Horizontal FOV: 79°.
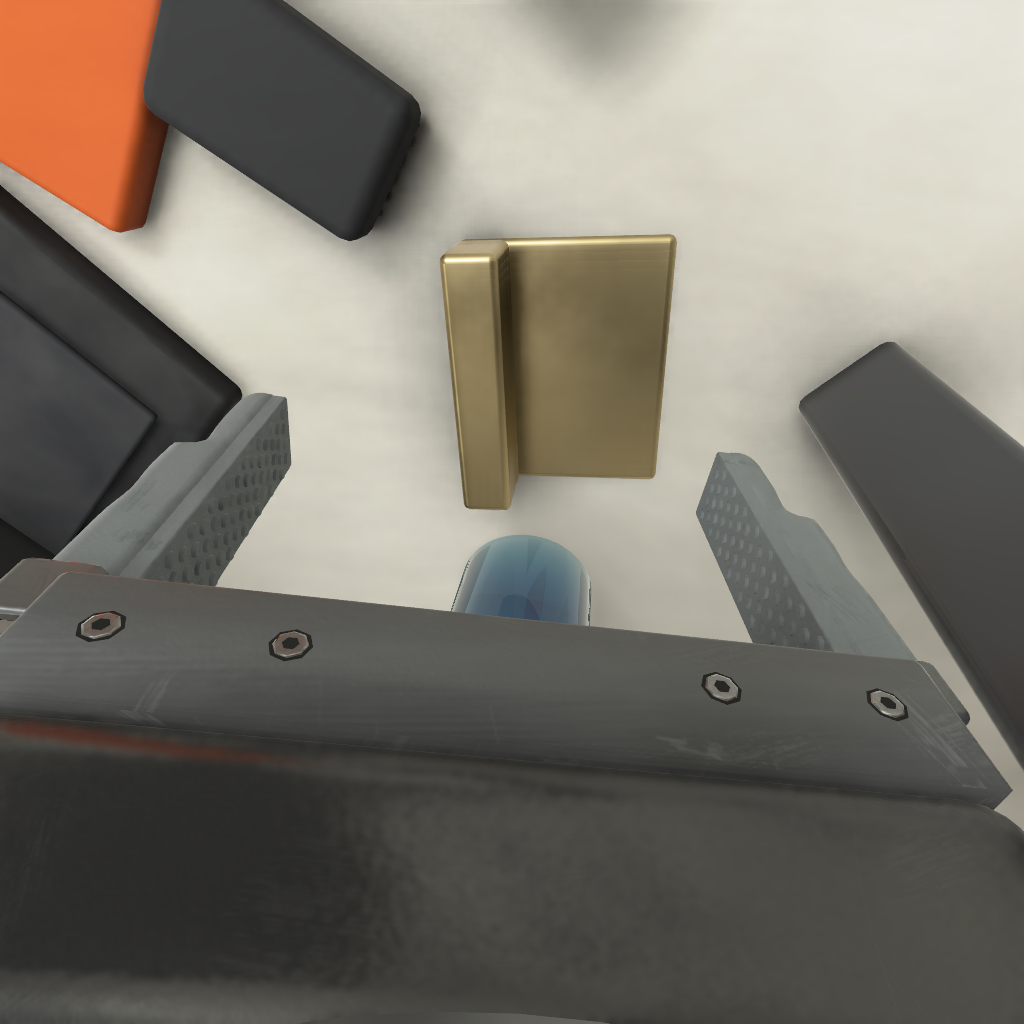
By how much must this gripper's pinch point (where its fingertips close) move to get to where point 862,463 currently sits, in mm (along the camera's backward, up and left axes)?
(-28, 1, -111)

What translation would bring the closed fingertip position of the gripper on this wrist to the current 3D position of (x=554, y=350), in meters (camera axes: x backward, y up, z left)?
(-0.081, 0.050, -0.019)

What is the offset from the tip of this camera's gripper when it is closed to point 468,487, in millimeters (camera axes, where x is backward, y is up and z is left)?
(-86, -4, 15)

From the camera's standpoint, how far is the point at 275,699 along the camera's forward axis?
0.064 meters

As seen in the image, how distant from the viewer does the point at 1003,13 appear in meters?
0.176

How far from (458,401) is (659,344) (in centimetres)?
8.1

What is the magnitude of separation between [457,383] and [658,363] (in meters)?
0.080

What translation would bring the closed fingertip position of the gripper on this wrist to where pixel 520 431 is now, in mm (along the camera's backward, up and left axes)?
(-102, 20, -6)

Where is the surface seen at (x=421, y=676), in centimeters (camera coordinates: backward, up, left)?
(-6.9, -1.8, 1.0)

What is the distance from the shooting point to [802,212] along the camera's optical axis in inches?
8.22

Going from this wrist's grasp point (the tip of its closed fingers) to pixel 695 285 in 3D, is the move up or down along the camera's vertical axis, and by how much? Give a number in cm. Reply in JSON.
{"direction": "up", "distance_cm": 6.9}

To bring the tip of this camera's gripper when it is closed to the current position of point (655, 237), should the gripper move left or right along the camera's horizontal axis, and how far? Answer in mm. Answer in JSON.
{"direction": "right", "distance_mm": 53}

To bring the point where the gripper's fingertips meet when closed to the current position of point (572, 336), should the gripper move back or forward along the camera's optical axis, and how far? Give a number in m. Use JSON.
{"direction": "forward", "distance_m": 0.077}

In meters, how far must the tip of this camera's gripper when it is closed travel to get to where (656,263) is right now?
0.110

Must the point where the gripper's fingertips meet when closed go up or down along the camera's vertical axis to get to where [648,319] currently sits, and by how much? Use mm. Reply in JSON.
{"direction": "up", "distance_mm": 58}

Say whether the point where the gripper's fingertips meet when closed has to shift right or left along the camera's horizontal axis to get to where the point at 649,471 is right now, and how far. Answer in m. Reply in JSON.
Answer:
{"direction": "right", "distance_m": 0.062}

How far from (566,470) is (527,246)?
94mm

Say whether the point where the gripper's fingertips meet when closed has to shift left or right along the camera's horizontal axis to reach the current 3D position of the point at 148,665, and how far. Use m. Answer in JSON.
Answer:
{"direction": "left", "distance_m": 0.036}

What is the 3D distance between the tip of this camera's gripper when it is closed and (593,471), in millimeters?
114

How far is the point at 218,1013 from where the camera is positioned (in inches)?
1.64
